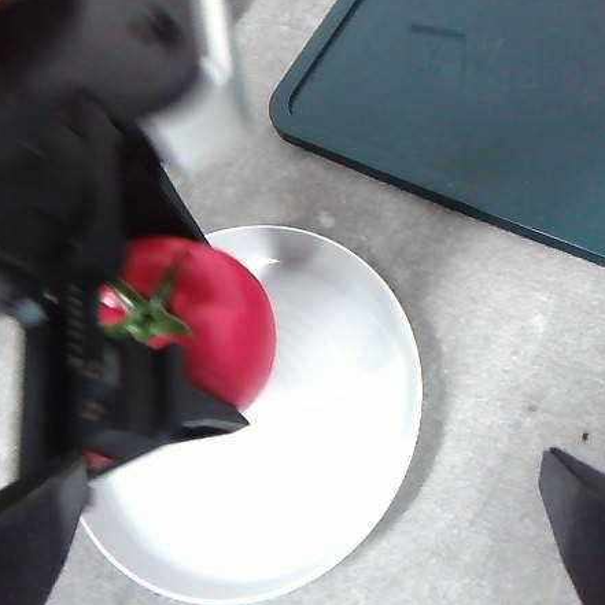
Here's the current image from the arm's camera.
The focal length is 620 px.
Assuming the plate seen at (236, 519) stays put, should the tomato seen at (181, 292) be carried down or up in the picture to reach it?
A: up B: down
B
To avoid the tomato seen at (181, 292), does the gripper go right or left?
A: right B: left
A
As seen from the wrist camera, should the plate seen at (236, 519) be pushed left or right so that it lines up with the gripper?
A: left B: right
B
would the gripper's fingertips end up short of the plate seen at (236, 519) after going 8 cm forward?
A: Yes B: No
A
